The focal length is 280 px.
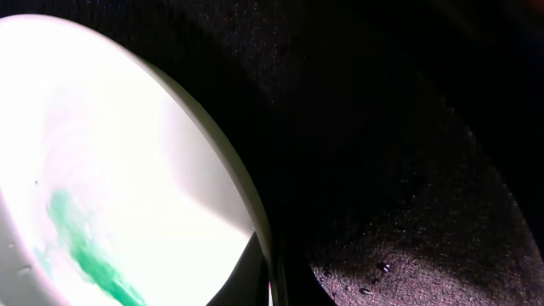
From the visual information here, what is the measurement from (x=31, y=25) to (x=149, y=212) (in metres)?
0.091

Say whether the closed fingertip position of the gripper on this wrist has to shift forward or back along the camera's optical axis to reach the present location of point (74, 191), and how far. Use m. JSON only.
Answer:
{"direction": "forward", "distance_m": 0.038}

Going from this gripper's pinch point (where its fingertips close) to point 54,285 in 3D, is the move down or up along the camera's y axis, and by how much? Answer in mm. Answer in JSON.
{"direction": "down", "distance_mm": 40}

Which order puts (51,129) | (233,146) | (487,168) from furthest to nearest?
(51,129) → (233,146) → (487,168)

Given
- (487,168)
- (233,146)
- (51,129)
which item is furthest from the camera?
(51,129)

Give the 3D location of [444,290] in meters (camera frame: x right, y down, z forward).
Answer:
(0.053, 0.042, 0.082)

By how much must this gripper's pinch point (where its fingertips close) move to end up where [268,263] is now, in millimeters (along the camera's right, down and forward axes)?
(0, -6, -24)

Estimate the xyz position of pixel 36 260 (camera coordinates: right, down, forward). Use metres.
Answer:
(-0.131, 0.061, 0.154)

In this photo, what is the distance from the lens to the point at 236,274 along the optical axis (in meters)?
0.065

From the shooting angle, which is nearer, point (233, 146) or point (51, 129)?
point (233, 146)

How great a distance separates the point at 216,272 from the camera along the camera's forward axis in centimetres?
11.0

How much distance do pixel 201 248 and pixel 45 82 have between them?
10.0 centimetres

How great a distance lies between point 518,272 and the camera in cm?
7.3

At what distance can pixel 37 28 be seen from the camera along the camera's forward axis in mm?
111

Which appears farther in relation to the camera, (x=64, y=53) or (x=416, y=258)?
(x=64, y=53)

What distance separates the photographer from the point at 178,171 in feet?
0.339

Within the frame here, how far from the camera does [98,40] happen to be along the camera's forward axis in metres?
0.102

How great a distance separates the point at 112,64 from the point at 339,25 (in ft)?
0.270

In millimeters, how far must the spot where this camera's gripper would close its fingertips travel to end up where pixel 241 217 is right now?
15

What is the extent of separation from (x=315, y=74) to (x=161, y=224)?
8.7cm

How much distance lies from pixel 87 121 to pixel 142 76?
4.0 centimetres

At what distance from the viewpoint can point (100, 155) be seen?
0.391 feet

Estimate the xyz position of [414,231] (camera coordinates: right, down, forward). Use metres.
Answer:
(0.043, 0.024, 0.081)

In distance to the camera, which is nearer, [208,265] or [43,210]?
[208,265]

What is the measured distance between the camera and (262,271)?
0.216 feet

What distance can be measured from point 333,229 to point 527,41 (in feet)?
0.223

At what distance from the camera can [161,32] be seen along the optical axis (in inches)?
3.75
